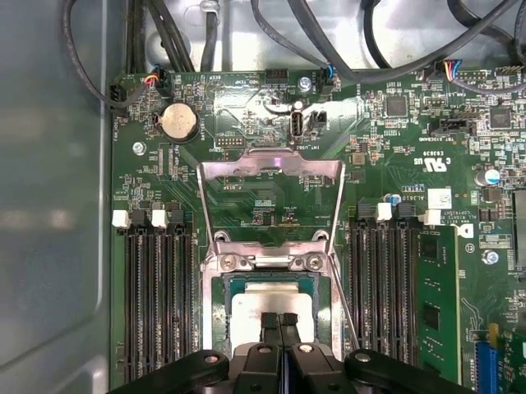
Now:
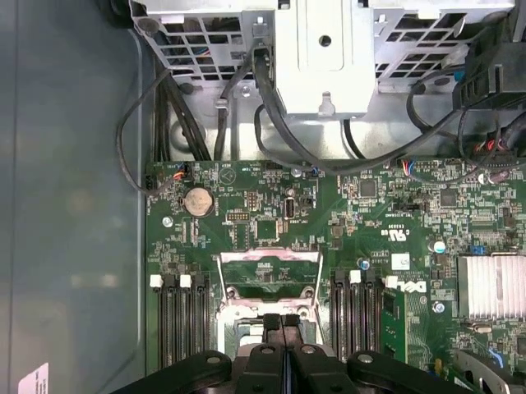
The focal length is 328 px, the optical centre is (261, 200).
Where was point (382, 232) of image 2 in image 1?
[415, 161]
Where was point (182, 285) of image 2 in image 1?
[154, 223]
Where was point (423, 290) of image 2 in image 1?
[470, 235]
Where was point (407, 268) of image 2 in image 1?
[448, 206]
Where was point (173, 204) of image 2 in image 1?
[146, 127]
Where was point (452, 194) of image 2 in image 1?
[505, 113]
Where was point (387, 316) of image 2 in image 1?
[427, 264]
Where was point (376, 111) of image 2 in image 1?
[406, 13]
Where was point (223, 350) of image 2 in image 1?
[209, 314]
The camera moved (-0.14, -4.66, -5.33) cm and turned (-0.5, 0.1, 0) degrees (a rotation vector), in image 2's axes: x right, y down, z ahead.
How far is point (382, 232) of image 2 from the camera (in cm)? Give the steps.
Same point in image 1: (415, 161)
Lens distortion: small
Corrected for the turn = (415, 161) rotated by (0.5, -0.1, 0) degrees = (414, 158)
Parallax in y = 158 − 232 = -74 px
Pixels from centre = 158 − 200 = -42 px
Depth = (focal length × move down − pixels from centre × move ahead) / parallax = (328 × (-4.66) − (-42) × (-5.33)) / (-74) = (-1528.48 − 223.86) / (-74) = -1752.34 / (-74) = 23.7 cm
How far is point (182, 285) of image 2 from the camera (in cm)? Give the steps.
Same point in image 1: (154, 223)
Lens distortion: small
Corrected for the turn = (154, 223) rotated by (0.5, -0.1, 0) degrees = (153, 220)
Parallax in y = 220 − 285 = -65 px
Pixels from centre = 220 − 200 = 20 px
Depth = (focal length × move down − pixels from centre × move ahead) / parallax = (328 × (-4.66) − 20 × (-5.33)) / (-65) = (-1528.48 − (-106.6)) / (-65) = -1421.88 / (-65) = 21.9 cm
